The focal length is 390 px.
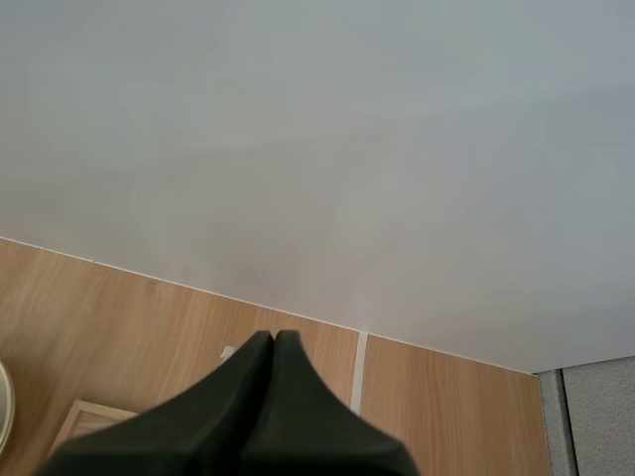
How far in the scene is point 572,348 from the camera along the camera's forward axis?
0.43m

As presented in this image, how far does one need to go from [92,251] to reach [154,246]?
102 millimetres

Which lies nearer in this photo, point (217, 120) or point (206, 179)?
point (217, 120)

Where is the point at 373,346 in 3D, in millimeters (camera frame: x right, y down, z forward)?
(71, 138, 507)

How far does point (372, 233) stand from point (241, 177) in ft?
0.34

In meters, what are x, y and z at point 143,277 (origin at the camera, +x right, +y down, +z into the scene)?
(-0.217, 0.044, 0.472)

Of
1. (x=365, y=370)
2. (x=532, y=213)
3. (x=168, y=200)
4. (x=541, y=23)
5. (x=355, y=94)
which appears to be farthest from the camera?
(x=365, y=370)

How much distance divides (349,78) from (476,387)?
1.576ft

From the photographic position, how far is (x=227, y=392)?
0.07 m

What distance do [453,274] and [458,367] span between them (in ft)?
0.85

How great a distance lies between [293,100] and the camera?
0.19 meters

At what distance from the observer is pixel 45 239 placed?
43.0 centimetres

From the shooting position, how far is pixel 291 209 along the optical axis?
28.0cm

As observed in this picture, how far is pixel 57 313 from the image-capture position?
42.6 centimetres

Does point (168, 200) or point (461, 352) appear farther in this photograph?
point (461, 352)

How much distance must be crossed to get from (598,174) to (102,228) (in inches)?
15.61

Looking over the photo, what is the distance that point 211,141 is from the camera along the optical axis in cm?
22.8

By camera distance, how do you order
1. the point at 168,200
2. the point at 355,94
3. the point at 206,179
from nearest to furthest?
the point at 355,94, the point at 206,179, the point at 168,200

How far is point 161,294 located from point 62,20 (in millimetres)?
346

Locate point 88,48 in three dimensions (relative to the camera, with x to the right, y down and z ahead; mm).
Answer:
(-111, -93, 183)

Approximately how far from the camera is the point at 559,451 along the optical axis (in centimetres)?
48.9

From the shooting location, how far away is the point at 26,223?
0.40 meters

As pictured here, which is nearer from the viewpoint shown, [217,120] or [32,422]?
[217,120]
